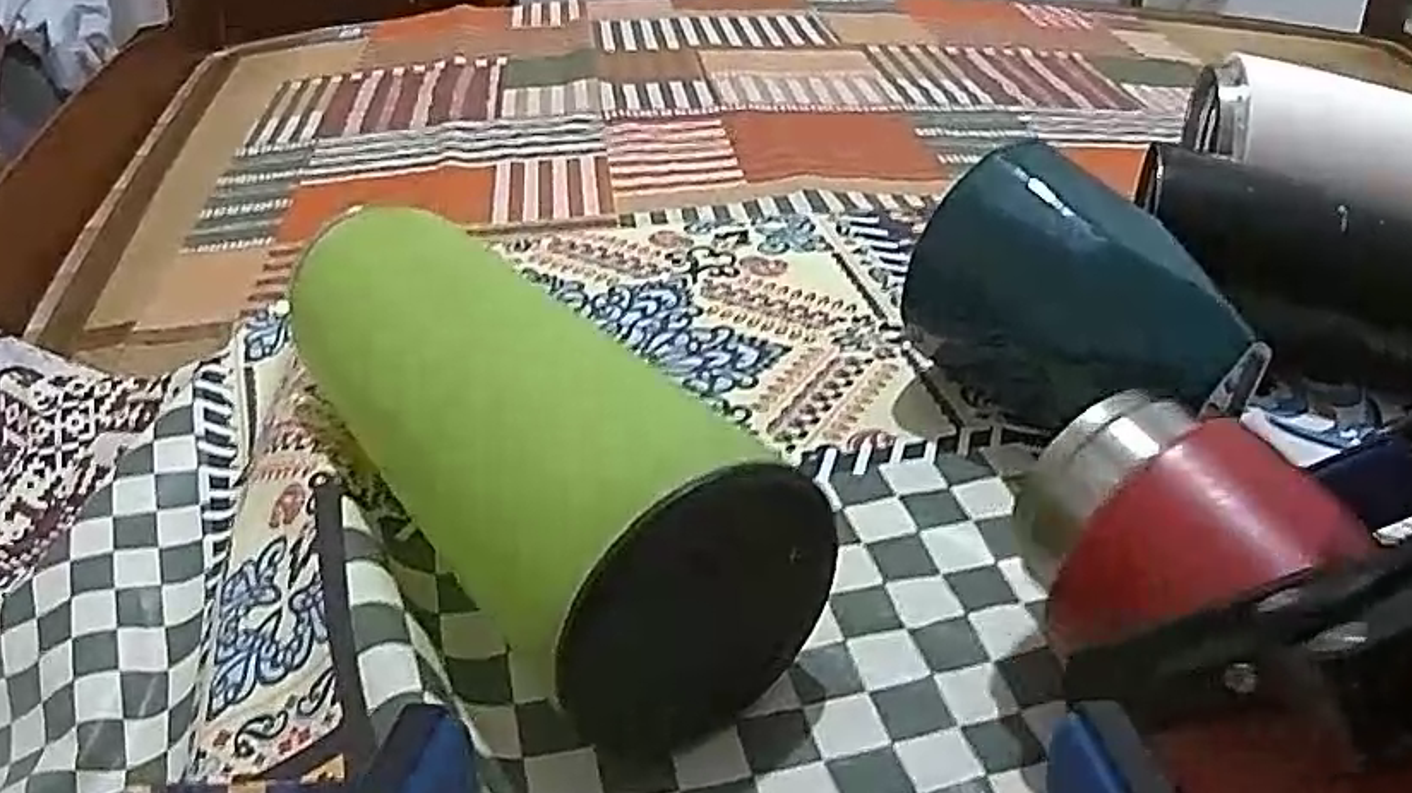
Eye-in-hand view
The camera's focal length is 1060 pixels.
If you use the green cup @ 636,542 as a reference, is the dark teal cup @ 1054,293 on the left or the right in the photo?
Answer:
Right.
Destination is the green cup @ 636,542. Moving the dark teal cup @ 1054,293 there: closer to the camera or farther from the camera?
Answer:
Closer.
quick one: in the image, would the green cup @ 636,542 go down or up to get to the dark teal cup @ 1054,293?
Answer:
Up.
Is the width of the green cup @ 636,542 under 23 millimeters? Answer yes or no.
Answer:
No.
